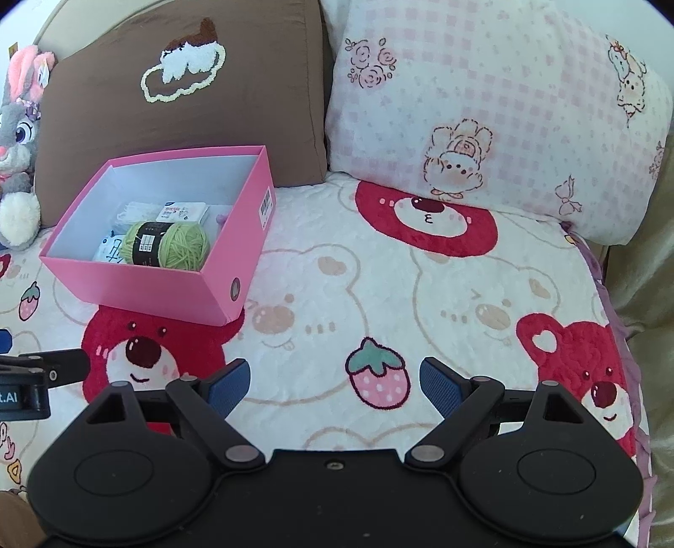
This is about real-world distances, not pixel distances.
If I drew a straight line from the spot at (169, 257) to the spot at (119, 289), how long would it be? 3.0 in
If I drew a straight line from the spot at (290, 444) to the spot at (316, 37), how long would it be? 19.7 in
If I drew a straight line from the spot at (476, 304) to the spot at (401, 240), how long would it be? 5.2 in
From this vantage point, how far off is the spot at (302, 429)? 11.1 in
